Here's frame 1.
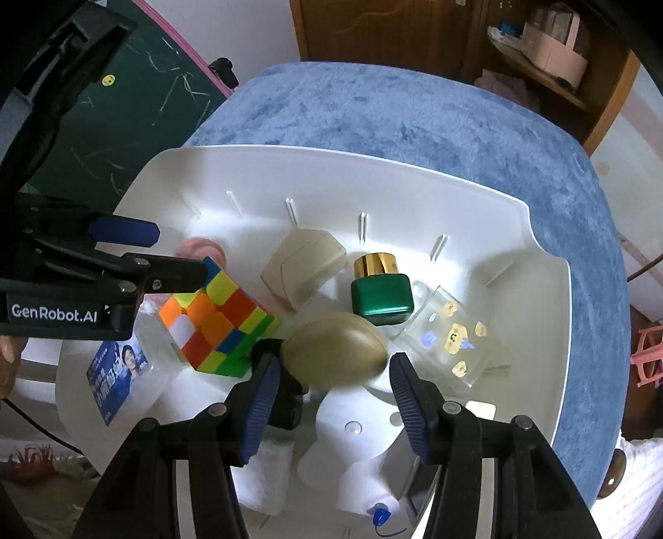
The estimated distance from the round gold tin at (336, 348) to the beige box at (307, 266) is 73 millimeters.
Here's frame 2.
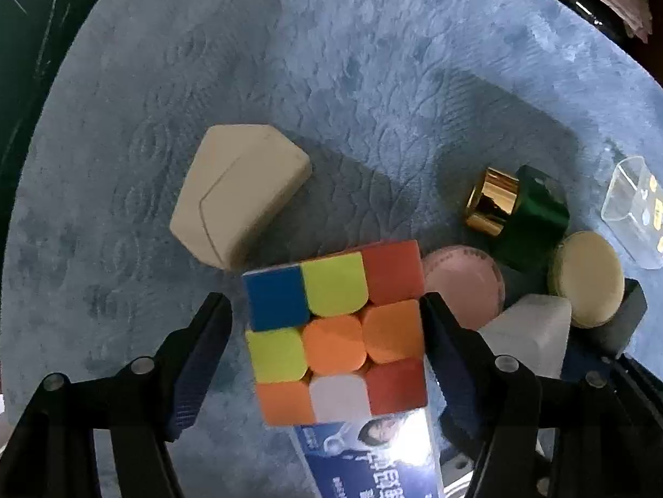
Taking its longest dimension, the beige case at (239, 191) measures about 59 millimeters.
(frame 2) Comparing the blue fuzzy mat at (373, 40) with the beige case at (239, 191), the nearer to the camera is the beige case.
